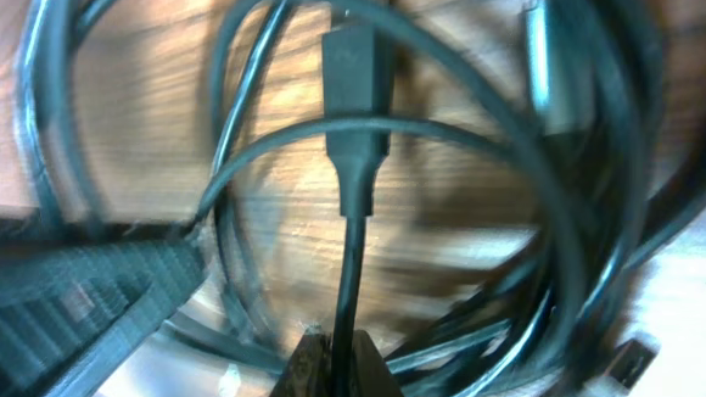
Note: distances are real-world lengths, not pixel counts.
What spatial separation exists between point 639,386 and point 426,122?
0.266 feet

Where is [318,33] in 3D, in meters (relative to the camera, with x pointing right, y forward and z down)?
(-0.008, 0.096, -0.040)

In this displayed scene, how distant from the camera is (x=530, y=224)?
3.52 inches

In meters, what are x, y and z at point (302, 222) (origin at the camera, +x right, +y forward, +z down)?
(-0.017, 0.132, 0.008)

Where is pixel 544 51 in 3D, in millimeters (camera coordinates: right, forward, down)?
(35, 72, -27)

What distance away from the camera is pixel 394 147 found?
9.9 cm

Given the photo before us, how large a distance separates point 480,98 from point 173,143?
0.120 metres

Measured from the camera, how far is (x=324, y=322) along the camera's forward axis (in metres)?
0.152

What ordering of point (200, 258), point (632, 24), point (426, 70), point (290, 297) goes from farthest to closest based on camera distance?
1. point (290, 297)
2. point (200, 258)
3. point (426, 70)
4. point (632, 24)

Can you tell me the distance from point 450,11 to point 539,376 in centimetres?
9.0

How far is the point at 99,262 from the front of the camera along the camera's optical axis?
0.093 metres

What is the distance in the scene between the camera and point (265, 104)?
0.116 metres

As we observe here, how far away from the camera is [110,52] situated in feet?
0.480

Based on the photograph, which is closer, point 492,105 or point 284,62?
point 492,105

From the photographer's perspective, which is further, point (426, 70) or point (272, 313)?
point (272, 313)

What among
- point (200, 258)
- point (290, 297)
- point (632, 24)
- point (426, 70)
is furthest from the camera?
point (290, 297)

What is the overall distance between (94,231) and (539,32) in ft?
0.369

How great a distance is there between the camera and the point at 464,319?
108mm

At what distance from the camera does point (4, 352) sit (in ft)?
0.288

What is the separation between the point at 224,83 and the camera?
4.76 inches

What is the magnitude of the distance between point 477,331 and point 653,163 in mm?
57

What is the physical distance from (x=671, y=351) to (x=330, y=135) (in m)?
0.088
